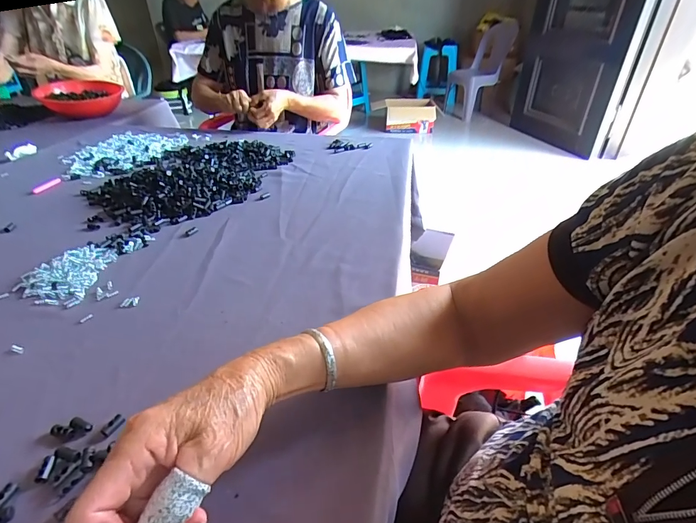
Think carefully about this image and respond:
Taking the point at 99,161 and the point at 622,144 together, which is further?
the point at 622,144

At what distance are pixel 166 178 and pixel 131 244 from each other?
0.16m

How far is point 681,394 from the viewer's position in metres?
0.19

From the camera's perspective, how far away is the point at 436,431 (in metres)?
0.42

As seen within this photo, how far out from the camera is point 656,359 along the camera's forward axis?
203 mm

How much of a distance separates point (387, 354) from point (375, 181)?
1.700 feet

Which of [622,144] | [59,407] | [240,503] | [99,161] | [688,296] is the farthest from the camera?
[622,144]

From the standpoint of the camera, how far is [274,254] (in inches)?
21.98

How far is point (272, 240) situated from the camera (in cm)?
58.7

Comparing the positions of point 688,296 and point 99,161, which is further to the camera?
point 99,161

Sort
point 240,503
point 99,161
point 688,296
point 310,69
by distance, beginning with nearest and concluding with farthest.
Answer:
point 688,296
point 240,503
point 99,161
point 310,69

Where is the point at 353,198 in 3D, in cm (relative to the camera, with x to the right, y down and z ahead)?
(1.1, -11.6, 69.9)

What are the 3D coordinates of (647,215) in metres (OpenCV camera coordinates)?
(0.177, -0.027, 0.224)

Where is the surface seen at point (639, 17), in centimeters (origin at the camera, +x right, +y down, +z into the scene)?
(147.5, -123.4, 191.6)

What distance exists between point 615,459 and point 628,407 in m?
0.03

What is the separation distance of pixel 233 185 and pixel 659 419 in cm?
67.3

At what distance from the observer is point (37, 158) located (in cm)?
88.6

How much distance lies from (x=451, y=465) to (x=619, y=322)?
240mm

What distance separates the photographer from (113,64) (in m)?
1.45

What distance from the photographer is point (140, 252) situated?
22.01 inches

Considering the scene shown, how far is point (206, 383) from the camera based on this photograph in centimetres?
24.8

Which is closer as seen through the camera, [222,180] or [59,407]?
[59,407]

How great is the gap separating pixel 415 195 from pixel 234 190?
0.56 meters
